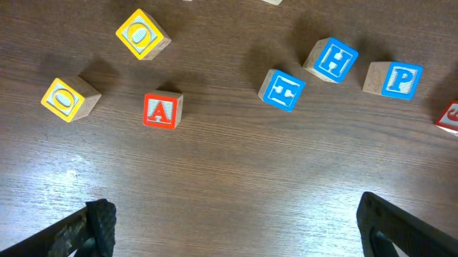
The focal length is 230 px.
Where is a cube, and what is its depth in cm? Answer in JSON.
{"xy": [282, 88], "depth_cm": 20.8}
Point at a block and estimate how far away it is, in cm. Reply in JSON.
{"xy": [140, 33], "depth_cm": 19.5}
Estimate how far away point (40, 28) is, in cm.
22.1
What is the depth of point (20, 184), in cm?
26.5
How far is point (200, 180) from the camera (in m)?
0.27
